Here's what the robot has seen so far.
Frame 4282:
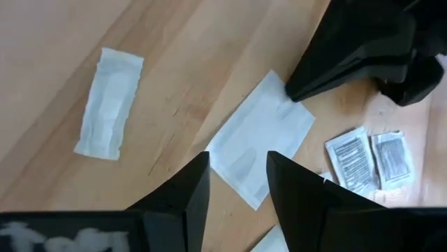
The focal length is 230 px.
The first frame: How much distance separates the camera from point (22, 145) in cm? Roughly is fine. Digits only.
10
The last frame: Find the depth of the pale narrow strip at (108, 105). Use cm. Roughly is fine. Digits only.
12
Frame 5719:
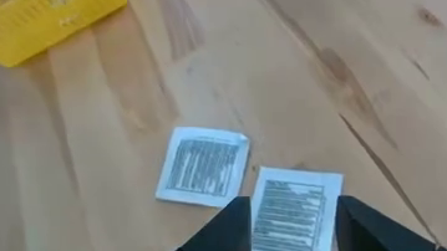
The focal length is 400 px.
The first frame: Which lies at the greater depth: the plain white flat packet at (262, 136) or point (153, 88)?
plain white flat packet at (262, 136)
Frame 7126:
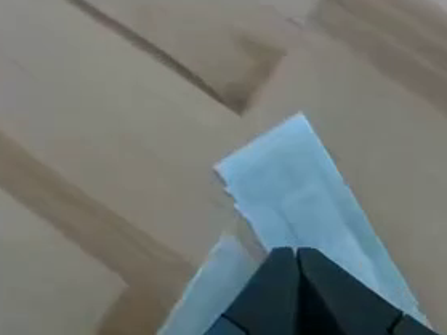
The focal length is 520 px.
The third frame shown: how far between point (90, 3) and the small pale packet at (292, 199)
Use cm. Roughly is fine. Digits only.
6
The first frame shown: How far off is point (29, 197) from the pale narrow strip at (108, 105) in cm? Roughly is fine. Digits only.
5
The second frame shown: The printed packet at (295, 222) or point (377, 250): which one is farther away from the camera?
printed packet at (295, 222)
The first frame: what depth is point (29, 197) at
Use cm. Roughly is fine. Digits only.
10
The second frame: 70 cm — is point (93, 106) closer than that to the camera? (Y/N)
Y
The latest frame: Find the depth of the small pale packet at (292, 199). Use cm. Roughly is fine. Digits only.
11
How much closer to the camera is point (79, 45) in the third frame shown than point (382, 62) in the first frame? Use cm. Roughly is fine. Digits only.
4
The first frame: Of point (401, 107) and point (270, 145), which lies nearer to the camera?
point (270, 145)
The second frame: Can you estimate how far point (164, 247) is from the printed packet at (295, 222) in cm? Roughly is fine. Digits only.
8
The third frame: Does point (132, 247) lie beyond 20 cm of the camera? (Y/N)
N
